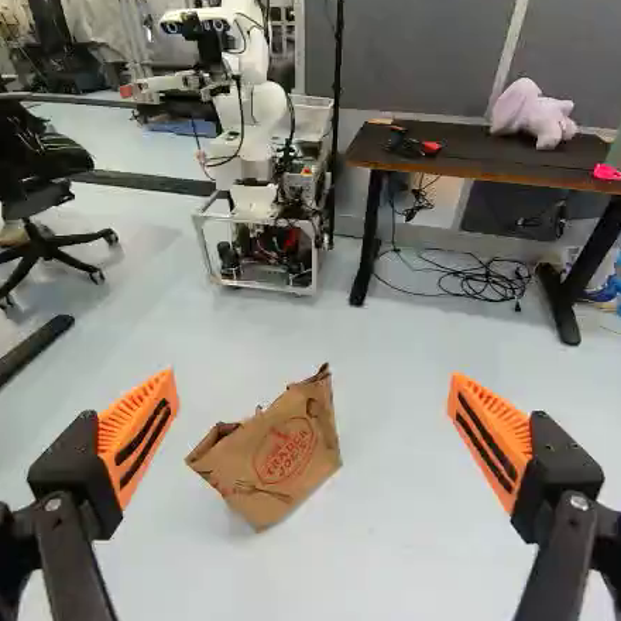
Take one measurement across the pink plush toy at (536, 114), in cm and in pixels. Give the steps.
True size ≈ 30.0 cm
Edge pixels: (497, 101), (576, 128)
Size in pixels = √((576 − 497)² + (128 − 101)²) = 83 px
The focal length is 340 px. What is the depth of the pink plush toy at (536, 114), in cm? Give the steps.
Distance from the camera = focal length × true size / size in pixels = 340 × 30.0 / 83 = 122.9 cm
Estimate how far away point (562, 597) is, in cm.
8.0
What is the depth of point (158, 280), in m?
1.65
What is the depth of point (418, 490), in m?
0.94
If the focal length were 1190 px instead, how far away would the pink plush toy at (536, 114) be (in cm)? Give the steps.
Distance from the camera = focal length × true size / size in pixels = 1190 × 30.0 / 83 = 430.1 cm
